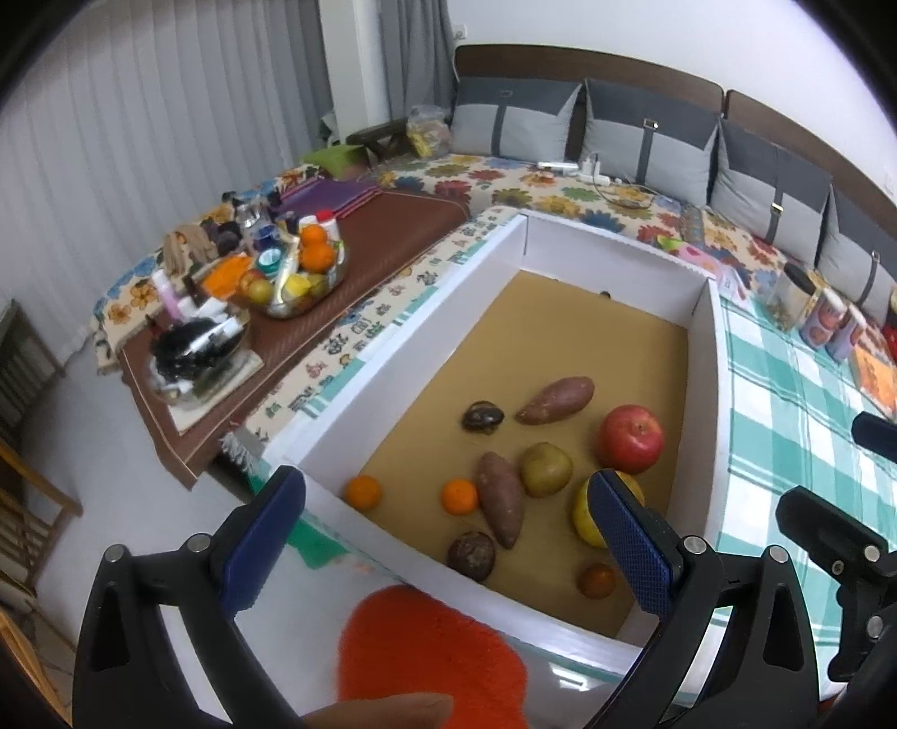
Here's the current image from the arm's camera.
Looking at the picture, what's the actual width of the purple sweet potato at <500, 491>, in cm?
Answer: About 3.9 cm
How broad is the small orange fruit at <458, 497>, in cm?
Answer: About 3.2 cm
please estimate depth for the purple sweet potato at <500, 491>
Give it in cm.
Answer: About 27.5 cm
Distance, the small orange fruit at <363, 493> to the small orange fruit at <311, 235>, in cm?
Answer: About 57.1 cm
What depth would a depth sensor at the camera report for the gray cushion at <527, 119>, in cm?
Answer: About 111.5 cm
